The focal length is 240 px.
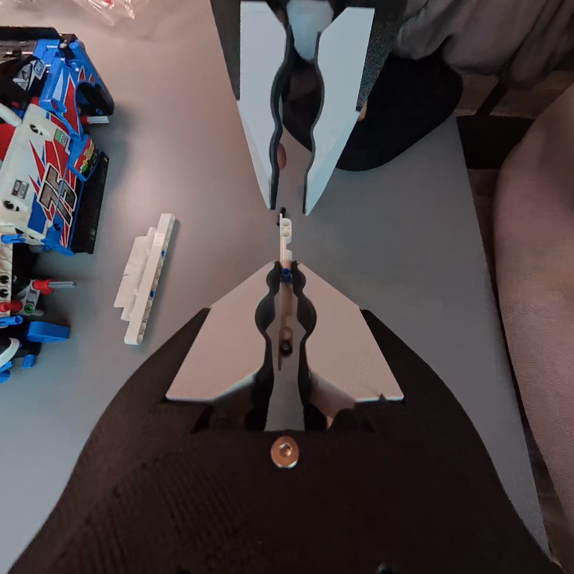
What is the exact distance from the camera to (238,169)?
21.8 centimetres

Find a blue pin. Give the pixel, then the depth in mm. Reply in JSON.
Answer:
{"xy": [286, 276], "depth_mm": 139}

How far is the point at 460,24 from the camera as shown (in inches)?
7.95

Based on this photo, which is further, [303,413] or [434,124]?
[434,124]

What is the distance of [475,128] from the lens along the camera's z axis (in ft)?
1.08

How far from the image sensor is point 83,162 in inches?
7.54

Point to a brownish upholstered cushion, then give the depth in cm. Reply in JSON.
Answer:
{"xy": [534, 279], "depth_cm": 15.7}

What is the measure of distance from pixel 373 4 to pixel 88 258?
23.2 centimetres

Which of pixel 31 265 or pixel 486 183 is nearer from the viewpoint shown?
pixel 31 265

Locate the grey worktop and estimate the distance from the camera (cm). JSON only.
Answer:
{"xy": [192, 155], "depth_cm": 22.2}

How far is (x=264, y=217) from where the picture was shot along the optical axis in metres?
0.20

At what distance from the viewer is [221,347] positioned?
79 mm

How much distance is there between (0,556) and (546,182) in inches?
15.67

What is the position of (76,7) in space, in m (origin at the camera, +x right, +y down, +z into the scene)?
(-0.257, -0.341, 0.293)

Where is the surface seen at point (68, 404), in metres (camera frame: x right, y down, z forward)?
(-0.135, 0.072, 0.148)

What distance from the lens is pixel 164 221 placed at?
18.8cm

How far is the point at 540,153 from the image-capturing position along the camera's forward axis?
18.6 cm

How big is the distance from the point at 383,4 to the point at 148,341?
226mm

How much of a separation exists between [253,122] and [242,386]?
0.477 ft

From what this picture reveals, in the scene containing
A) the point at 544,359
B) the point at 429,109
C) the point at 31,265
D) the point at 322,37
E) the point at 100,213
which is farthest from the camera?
the point at 429,109
